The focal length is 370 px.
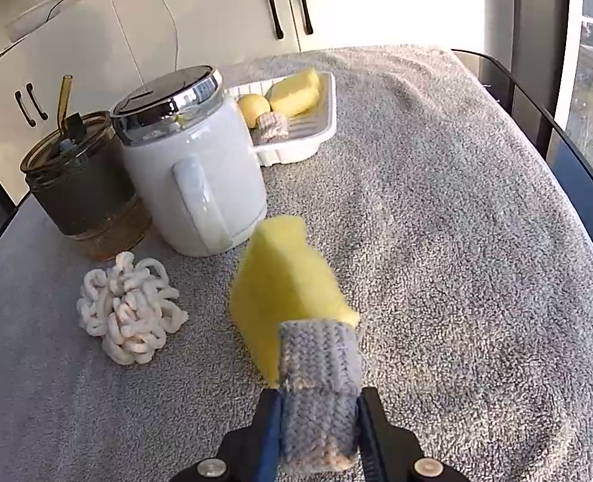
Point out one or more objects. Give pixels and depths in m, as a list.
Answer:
- white lidded mug (191, 172): 0.194 m

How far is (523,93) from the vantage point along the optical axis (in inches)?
16.11

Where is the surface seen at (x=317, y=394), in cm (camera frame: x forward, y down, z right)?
(10.4, 4.6, 0.6)

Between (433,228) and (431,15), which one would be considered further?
(431,15)

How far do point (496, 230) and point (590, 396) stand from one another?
0.127 metres

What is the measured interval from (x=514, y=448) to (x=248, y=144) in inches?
9.40

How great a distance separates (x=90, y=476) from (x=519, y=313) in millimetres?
268

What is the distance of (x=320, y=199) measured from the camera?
283 millimetres

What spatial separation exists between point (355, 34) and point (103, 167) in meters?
0.622

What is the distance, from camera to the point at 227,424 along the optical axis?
0.169m

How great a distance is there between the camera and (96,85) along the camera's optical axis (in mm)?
785

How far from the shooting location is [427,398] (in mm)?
157

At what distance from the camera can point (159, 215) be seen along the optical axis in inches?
9.54

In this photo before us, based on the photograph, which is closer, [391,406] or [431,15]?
[391,406]

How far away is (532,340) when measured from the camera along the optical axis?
0.165 metres

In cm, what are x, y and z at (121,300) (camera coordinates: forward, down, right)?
(20.4, 3.3, -10.7)

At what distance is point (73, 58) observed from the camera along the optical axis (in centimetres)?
72.4

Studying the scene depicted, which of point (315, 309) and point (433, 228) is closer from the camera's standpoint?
point (315, 309)
